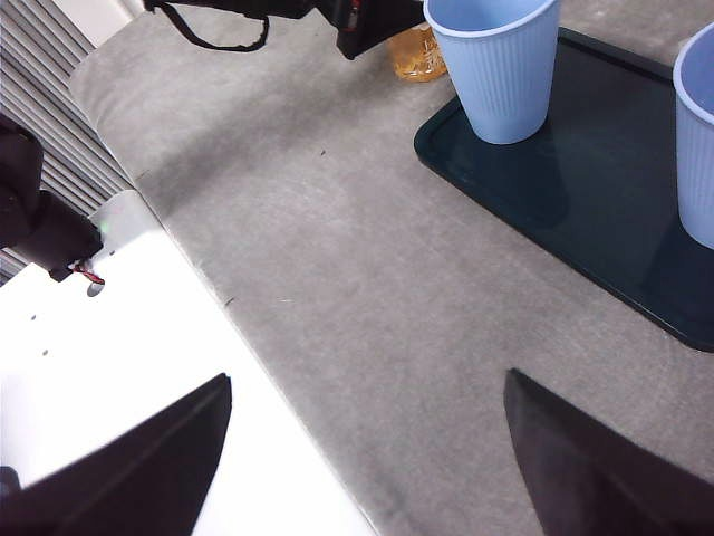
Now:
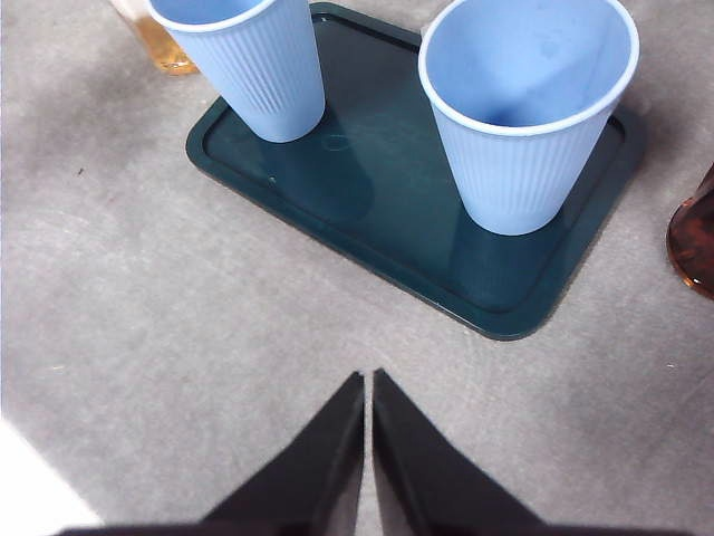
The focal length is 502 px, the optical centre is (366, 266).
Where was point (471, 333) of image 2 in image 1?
[670, 339]
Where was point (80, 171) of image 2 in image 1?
[323, 152]
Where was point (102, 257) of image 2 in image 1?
[331, 221]
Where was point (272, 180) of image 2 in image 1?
[484, 176]
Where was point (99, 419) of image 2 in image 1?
[314, 346]
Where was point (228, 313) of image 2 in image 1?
[430, 281]
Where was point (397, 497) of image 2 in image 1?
on the gripper
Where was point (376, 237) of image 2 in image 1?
[581, 236]
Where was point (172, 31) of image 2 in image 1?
[443, 38]
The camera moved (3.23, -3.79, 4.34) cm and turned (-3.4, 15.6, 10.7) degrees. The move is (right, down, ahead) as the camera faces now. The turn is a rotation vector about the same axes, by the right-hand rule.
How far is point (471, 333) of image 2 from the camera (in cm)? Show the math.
Same point in image 1: (670, 339)
Lens distortion: small
Without the rotation = (670, 339) rotated by (3.4, -15.6, -10.7) degrees = (510, 263)
Disparity in y = 263 − 333 = -70 px
Pixels from centre = 263 − 266 = -3 px
Depth = (focal length × move down − pixels from centre × move ahead) / disparity = (502 × (-3.79) − (-3) × 4.34) / (-70) = (-1902.58 − (-13.02)) / (-70) = -1889.56 / (-70) = 27.0 cm
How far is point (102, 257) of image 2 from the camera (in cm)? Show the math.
Same point in image 1: (331, 221)
Lens distortion: small
Without the rotation = (331, 221) rotated by (3.4, -15.6, -10.7) degrees = (176, 208)
Disparity in x = 176 − 102 = 74 px
Pixels from centre = 176 − 366 = -190 px
Depth = (focal length × move right − pixels from centre × move ahead) / disparity = (502 × 3.23 − (-190) × 4.34) / 74 = (1621.46 − (-824.6)) / 74 = 2446.06 / 74 = 33.1 cm
